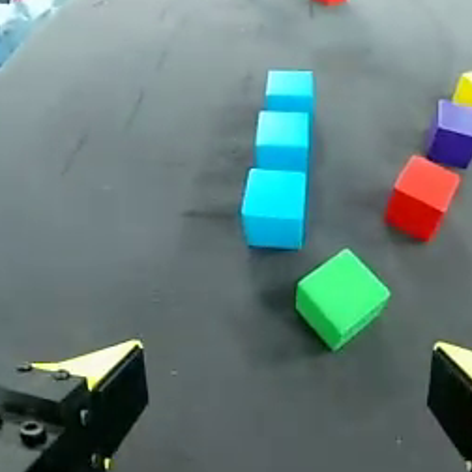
compared to the purple cube at [457, 132], the green cube at [339, 295] is more to the left in this shot.
Vertical direction of the green cube at [339, 295] from the red cube at [424, 188] in the frame: down
The red cube at [424, 188] lies, in relation to the green cube at [339, 295], on the right side of it in the image.
Sliding the purple cube at [457, 132] over to the green cube at [339, 295] would move it in the image in this vertical direction: down.
In this photo, the way the purple cube at [457, 132] must go, left or right, to reach the blue cube at [274, 195] is left.
